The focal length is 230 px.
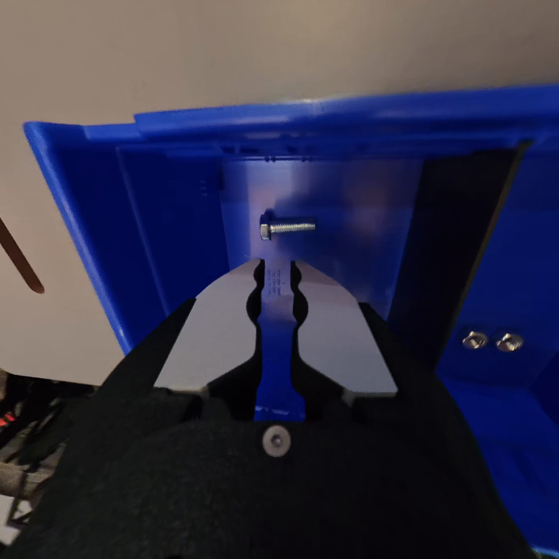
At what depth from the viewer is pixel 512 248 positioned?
0.498 feet

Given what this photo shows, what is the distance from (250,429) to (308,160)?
144 millimetres

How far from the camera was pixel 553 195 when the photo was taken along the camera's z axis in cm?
13.4

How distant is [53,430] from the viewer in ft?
5.463

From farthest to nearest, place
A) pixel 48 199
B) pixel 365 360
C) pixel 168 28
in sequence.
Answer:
pixel 48 199, pixel 168 28, pixel 365 360

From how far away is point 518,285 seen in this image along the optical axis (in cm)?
16.2

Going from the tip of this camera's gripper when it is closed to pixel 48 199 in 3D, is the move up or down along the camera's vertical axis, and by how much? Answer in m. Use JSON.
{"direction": "up", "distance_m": 0.057}

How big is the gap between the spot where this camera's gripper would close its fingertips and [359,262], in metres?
0.068

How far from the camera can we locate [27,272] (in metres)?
0.243

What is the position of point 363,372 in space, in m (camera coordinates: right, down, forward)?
(0.024, 0.027, 0.068)

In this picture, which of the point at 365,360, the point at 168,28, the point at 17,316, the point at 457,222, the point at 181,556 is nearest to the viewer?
the point at 181,556

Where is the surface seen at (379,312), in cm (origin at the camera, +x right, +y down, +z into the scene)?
(8.2, 2.7, 19.3)

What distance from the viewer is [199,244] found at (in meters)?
0.150

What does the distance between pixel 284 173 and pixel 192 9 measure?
0.308ft

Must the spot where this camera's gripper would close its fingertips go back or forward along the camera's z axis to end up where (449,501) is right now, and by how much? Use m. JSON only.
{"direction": "back", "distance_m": 0.102}

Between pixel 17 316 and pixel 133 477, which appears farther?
pixel 17 316

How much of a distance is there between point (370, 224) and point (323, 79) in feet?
0.287

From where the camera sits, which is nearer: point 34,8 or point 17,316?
point 34,8

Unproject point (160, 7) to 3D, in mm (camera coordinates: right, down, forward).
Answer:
(-64, -146, 126)

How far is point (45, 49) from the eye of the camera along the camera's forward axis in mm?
144

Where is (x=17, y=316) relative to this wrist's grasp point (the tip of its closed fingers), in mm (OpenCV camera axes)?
(-314, 55, 138)

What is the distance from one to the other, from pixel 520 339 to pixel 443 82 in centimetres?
18.2

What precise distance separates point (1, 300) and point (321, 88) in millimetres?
396

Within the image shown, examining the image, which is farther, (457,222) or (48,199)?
(48,199)

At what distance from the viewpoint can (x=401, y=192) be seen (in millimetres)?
147

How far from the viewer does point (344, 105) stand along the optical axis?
2.06 inches

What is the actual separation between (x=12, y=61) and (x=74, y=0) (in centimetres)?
6.2
